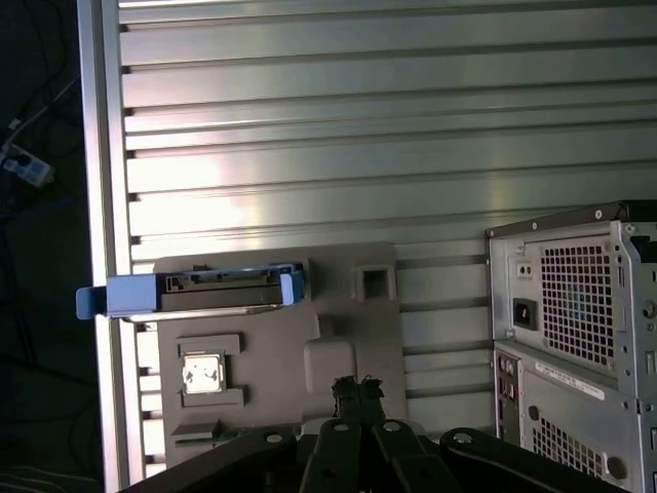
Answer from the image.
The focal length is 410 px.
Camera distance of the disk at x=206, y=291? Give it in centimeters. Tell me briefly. The disk at x=206, y=291 lies at roughly 21.6 centimeters from the camera.
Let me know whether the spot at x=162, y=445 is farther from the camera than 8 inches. Yes
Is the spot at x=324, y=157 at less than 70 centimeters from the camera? Yes
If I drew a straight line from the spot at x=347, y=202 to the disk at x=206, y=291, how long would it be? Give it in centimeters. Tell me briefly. The straight-line distance between the spot at x=347, y=202 and the disk at x=206, y=291 is 19.1 centimeters.
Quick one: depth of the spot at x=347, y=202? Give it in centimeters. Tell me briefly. In camera coordinates, the spot at x=347, y=202 has a depth of 37.6 centimeters.
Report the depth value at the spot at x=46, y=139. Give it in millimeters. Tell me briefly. Looking through the camera, the spot at x=46, y=139 is about 1173 millimeters away.
